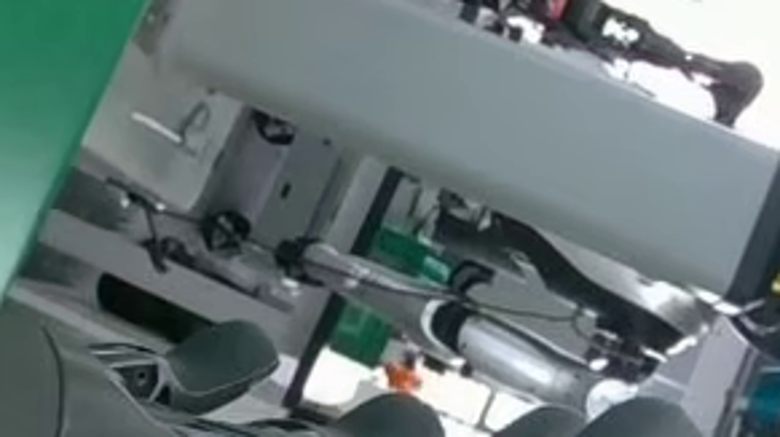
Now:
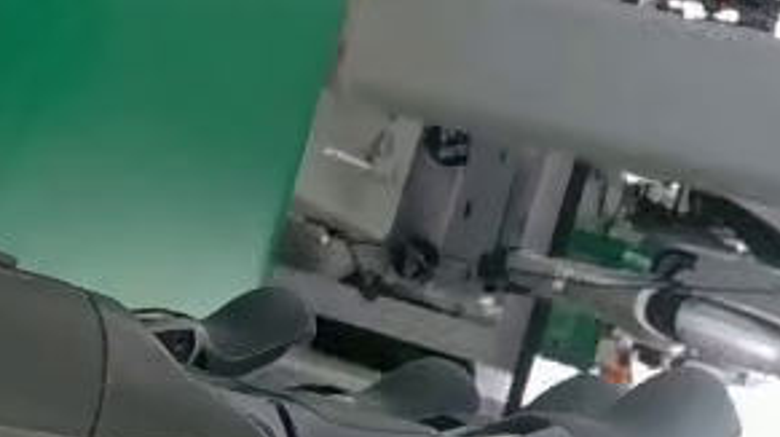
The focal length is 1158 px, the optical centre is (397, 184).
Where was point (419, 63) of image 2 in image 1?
[245, 43]
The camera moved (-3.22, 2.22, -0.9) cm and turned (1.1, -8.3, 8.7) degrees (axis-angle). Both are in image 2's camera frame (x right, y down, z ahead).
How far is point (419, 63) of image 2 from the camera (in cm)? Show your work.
Match in image 1: (245, 43)
Lens distortion: small
With the camera's turn undone = (245, 43) rotated by (-1.1, 8.3, -8.7) degrees = (395, 78)
Parallax in x = 395 - 419 = -24 px
Pixels from centre = 395 - 397 = -2 px
Depth = (focal length · move right - pixels from centre · move ahead) / parallax = (1158 · (-3.22) - (-2) · (-0.9)) / (-24) = (-3728.76 - 1.8) / (-24) = -3730.56 / (-24) = 155.4 cm
